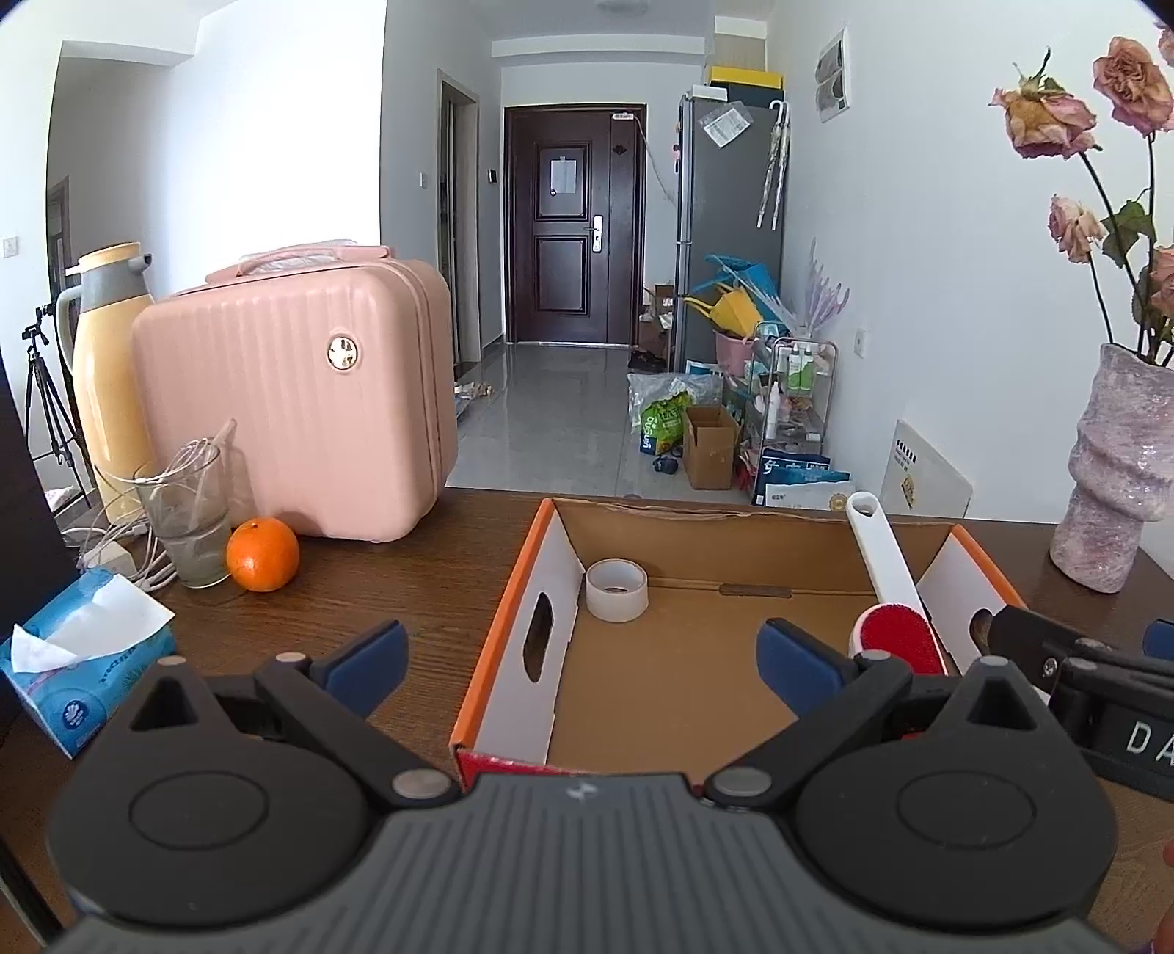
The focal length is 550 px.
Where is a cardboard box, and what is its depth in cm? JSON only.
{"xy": [711, 432], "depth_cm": 216.1}
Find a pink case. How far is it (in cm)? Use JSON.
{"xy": [352, 452], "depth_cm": 41.0}
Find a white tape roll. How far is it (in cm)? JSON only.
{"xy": [617, 584], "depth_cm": 40.6}
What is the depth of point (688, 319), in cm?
283.5
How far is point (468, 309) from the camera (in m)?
3.782
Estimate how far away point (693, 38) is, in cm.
314.8
